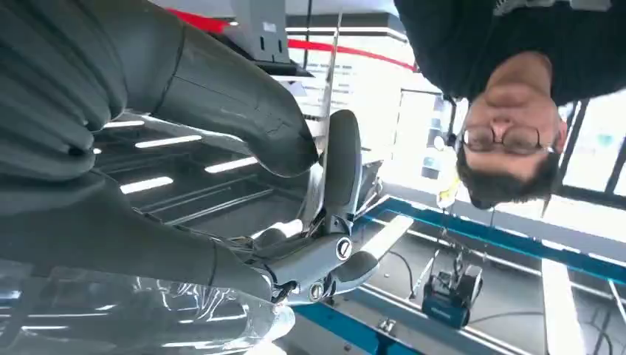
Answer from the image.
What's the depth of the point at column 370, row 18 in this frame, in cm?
494.2cm
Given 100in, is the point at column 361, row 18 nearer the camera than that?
No
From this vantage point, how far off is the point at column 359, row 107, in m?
5.375m
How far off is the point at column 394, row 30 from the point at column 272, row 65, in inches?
173.5in
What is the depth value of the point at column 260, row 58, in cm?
120.2cm
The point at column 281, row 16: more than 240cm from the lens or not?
No
